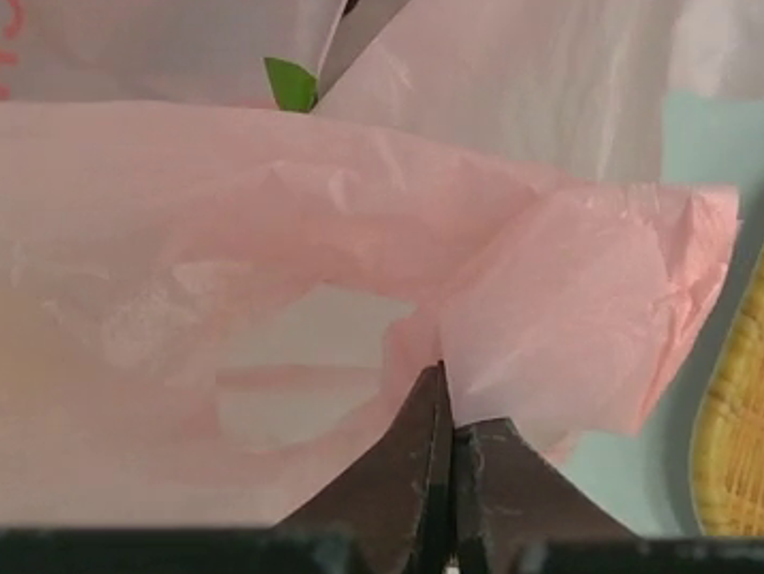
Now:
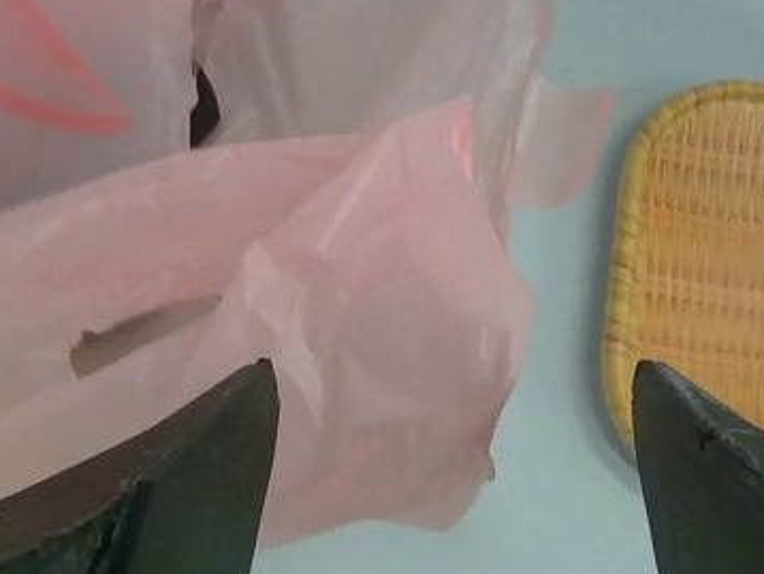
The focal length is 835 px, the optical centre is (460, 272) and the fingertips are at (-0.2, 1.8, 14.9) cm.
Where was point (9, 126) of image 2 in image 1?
out of view
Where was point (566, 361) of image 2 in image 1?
[651, 399]
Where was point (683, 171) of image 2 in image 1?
out of view
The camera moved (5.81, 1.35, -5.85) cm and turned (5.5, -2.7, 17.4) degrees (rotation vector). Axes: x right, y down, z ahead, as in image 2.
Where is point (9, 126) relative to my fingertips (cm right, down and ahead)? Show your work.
Same point in image 1: out of view, so can't triangulate
Estimated depth ~ 29.0 cm
Right of the camera ~ -15.8 cm
Down from the camera ~ -5.0 cm
From the fingertips = (right, down, depth) - fingertips = (-15.8, -5.0, 29.0) - (-0.2, 1.8, 14.9) = (-15.6, -6.8, 14.1) cm
Is that point where the fingertips would close? no
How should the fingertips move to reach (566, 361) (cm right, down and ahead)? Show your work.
Same point in image 1: (651, 399)
Lens distortion: small
Without the rotation = (651, 399) rotated by (-5.5, 2.7, -17.4) degrees = (738, 412)
Disparity in x = 738 - 566 = 172 px
Pixels from centre = 738 - 460 = 278 px
Depth = (focal length * move right - pixels from centre * move ahead) / disparity = (835 * 5.81 - 278 * (-5.85)) / 172 = (4851.35 - (-1626.3)) / 172 = 6477.65 / 172 = 37.7 cm
Right of the camera = (x - centre x) * depth / focal length = (566 - 460) * 37.7 / 835 = 4.8 cm
Down from the camera = (y - centre y) * depth / focal length = (361 - 272) * 37.7 / 835 = 4.0 cm
From the fingertips = (right, down, depth) - fingertips = (4.8, 4.0, 37.7) - (-0.2, 1.8, 14.9) = (5.0, 2.2, 22.8) cm
Is that point where the fingertips would close? no
